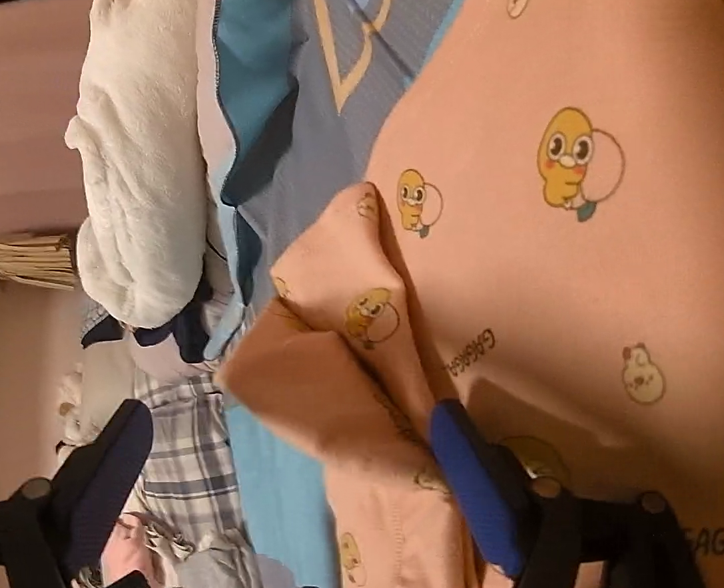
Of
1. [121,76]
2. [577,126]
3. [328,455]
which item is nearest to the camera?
[577,126]

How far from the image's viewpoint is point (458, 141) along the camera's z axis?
0.12m

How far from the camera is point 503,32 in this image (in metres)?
0.09

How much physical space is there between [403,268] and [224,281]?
1.638ft

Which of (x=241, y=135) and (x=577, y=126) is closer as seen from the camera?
(x=577, y=126)

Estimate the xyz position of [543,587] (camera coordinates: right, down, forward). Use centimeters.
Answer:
(3.2, 4.7, 5.0)

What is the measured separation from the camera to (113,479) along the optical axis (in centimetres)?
7.2

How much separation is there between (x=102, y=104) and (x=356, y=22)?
32.5 centimetres

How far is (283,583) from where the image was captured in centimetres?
44.2

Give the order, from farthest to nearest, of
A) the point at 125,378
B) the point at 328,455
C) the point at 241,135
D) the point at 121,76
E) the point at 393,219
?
the point at 125,378 → the point at 121,76 → the point at 241,135 → the point at 393,219 → the point at 328,455

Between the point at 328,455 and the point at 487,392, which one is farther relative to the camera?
the point at 328,455

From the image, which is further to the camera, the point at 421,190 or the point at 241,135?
the point at 241,135

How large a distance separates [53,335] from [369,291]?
1.76 metres

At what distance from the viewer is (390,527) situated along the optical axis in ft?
0.46

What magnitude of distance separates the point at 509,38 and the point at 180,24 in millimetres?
390

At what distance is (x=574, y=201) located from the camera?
8.0 centimetres

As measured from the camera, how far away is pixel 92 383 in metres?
1.17

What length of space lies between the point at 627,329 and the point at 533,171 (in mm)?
43

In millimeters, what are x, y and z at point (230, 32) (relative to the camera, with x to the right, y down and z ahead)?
(-86, -188, 237)

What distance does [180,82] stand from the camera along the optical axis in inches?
13.98

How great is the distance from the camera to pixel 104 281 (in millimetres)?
509

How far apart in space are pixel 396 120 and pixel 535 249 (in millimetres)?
81

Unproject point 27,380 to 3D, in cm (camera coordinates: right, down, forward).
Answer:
(-134.3, 36.1, 122.3)
